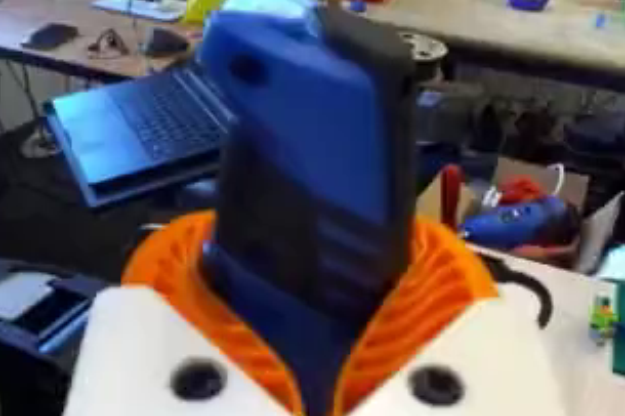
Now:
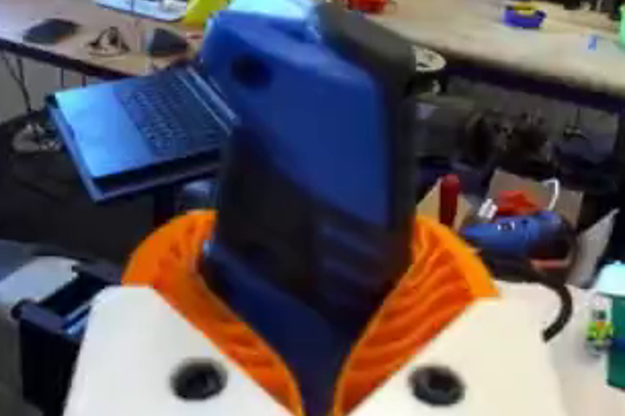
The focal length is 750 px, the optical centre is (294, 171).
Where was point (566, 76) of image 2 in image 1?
[571, 57]
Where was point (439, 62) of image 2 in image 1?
[441, 50]
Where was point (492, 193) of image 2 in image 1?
[497, 181]
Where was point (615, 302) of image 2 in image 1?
[621, 287]
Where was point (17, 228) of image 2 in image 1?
[29, 234]
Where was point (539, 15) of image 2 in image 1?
out of view
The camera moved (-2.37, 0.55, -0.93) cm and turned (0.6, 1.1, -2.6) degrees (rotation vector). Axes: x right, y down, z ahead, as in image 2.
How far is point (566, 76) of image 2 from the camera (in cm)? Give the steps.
Match in image 1: (571, 57)
Lens distortion: small
Without the rotation = (571, 57) rotated by (-0.6, -1.1, 2.6) degrees = (559, 78)
Shift in x = 559 - 566 = -7 px, too small to triangulate
Depth ≈ 205.8 cm
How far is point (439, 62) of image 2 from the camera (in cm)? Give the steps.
Match in image 1: (441, 50)
Lens distortion: small
Without the rotation = (441, 50) rotated by (-0.6, -1.1, 2.6) degrees = (431, 65)
Shift in x = 431 - 439 = -8 px, too small to triangulate
Depth ≈ 173.7 cm
